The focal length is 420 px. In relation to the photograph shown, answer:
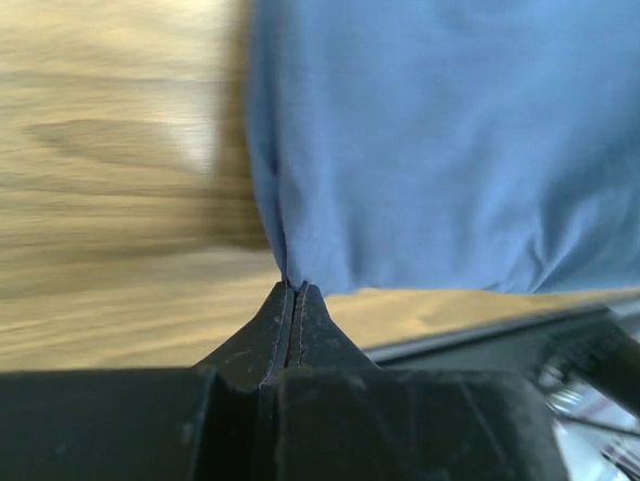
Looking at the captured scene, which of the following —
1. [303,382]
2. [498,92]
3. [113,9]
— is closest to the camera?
[303,382]

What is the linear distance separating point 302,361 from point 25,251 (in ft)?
0.36

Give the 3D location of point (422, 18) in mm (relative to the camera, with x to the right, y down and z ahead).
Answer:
(41, -88, 169)

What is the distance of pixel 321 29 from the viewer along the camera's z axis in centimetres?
15.2

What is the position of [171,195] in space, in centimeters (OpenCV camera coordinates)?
(-5.4, -1.6, 15.2)

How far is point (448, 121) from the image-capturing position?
19.9cm

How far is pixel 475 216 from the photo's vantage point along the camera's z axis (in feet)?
0.74

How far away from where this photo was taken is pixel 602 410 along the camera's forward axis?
1.573 ft

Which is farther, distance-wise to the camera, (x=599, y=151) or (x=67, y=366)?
(x=599, y=151)

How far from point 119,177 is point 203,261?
0.152ft

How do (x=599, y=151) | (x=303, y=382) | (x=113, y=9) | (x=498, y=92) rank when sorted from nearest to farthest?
(x=303, y=382), (x=113, y=9), (x=498, y=92), (x=599, y=151)

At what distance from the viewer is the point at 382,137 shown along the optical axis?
186mm

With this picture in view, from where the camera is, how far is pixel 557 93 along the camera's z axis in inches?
9.11

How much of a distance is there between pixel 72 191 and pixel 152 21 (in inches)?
2.33

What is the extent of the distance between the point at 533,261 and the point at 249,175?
191 millimetres

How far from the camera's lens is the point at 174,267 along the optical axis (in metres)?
0.17

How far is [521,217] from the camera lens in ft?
0.80

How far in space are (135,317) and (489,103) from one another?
0.19 meters

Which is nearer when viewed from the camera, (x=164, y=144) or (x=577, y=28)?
(x=164, y=144)

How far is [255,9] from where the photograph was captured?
0.14 meters

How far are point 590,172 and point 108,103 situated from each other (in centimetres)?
27.5

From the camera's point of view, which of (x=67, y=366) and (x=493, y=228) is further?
(x=493, y=228)

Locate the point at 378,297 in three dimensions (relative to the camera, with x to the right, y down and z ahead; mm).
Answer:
(32, 32, 234)
